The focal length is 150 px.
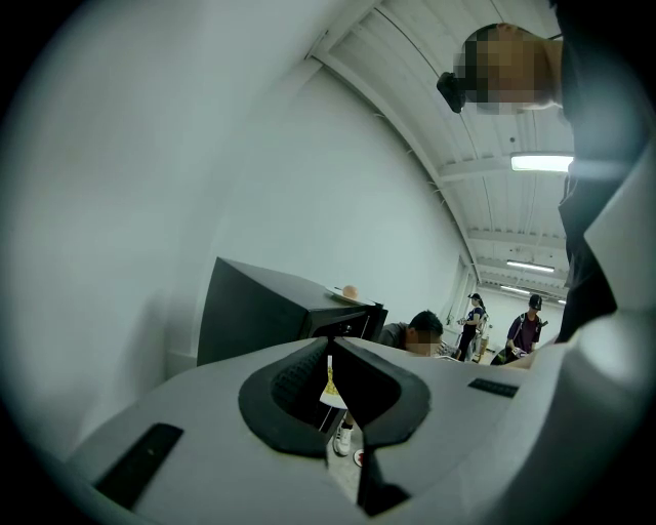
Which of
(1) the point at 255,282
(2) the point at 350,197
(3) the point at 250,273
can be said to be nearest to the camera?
(1) the point at 255,282

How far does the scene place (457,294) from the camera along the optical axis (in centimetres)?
357.1

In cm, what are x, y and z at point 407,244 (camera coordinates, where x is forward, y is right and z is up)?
(163.7, 89.4, 19.8)

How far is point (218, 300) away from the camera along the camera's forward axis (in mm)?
326

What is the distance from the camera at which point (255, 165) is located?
2.453 ft

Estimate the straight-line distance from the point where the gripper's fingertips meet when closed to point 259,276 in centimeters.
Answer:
26.4

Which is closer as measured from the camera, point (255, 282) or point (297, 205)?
point (255, 282)

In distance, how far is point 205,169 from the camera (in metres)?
0.599

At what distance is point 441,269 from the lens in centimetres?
233.9

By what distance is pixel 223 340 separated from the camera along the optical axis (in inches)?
11.28

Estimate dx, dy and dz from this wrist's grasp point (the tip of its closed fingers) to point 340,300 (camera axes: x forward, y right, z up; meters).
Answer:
(0.252, 0.021, -0.040)

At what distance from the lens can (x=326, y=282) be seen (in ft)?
3.629

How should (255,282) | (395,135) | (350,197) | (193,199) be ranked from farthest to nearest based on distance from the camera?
(395,135)
(350,197)
(193,199)
(255,282)

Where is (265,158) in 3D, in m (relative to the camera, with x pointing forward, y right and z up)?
(0.770, -0.365, 0.606)

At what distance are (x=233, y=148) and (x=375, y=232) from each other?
3.973ft

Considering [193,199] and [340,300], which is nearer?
[340,300]

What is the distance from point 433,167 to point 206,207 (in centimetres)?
234.9

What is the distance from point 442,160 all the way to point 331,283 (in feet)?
7.183

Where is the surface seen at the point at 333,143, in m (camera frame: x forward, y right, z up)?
(0.998, 0.039, 0.897)

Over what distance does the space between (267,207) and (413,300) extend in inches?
79.81

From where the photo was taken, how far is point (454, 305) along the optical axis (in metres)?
3.460

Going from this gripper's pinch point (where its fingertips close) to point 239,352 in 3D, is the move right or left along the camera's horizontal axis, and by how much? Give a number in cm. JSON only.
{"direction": "left", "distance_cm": 18.1}

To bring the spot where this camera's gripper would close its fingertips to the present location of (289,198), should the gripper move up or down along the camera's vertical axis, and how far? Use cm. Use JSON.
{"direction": "up", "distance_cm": 44.1}

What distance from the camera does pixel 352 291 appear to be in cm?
42.0

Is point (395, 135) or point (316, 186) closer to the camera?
point (316, 186)

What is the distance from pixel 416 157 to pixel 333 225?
5.454 feet

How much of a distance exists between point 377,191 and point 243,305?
1.386m
